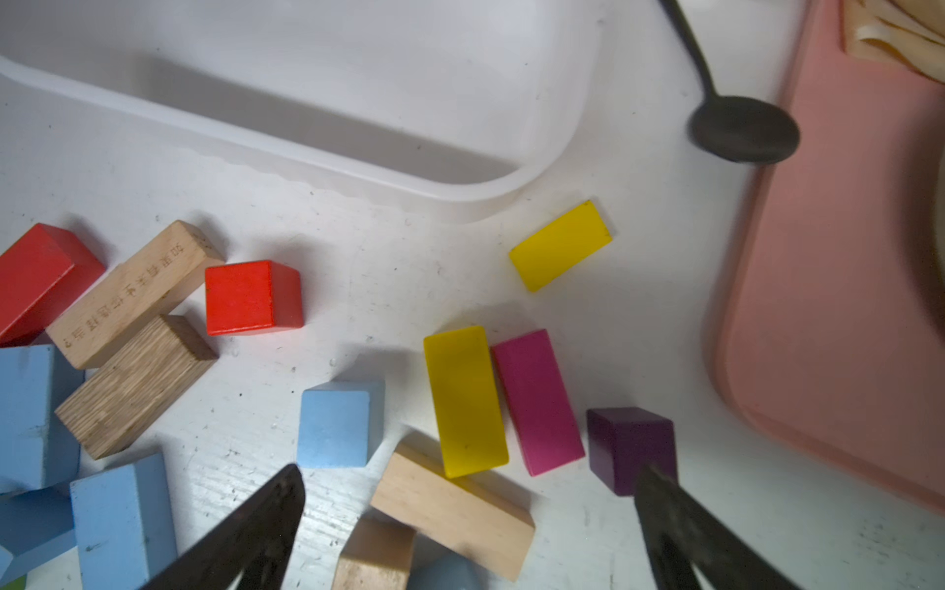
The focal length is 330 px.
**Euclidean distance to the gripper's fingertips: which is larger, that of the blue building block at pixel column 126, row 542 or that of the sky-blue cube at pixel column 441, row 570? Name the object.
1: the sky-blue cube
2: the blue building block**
2

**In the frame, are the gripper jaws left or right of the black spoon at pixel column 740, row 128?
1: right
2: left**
2

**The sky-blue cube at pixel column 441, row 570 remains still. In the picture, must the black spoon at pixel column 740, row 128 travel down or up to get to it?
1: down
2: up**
1

